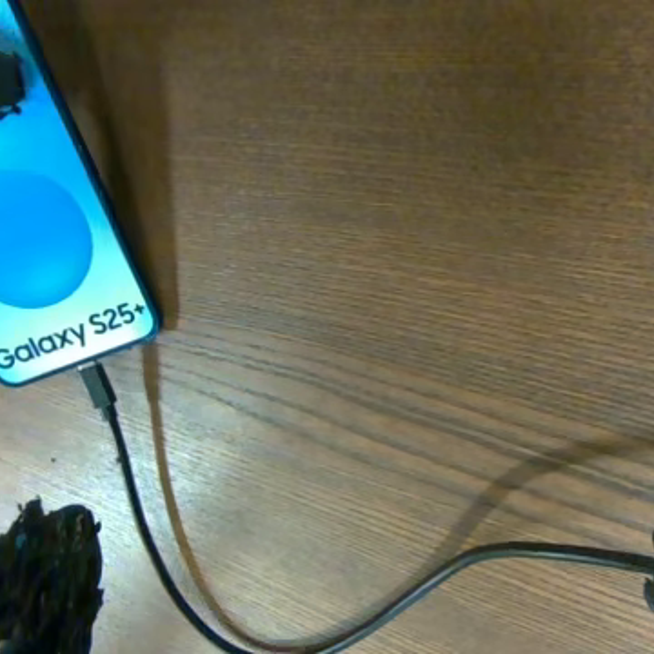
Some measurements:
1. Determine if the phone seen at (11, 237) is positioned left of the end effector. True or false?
true
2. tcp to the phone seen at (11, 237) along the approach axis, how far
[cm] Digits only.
15.9
